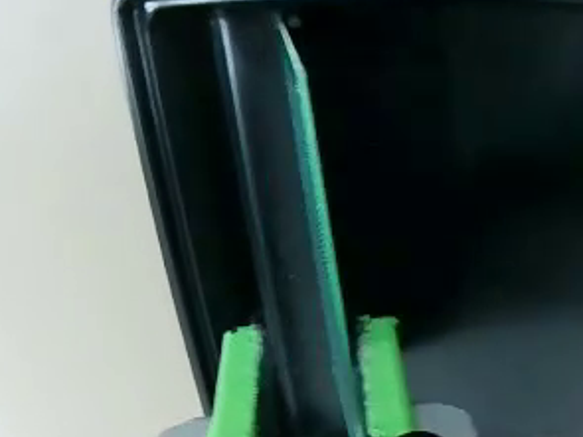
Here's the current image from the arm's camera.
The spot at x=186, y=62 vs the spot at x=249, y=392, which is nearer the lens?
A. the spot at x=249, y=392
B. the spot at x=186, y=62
A
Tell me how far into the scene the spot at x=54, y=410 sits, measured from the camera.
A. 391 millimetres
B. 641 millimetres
A
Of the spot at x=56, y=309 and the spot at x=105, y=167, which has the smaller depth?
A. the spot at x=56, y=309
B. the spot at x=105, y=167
B
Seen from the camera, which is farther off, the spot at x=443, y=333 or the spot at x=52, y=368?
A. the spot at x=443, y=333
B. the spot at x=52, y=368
B
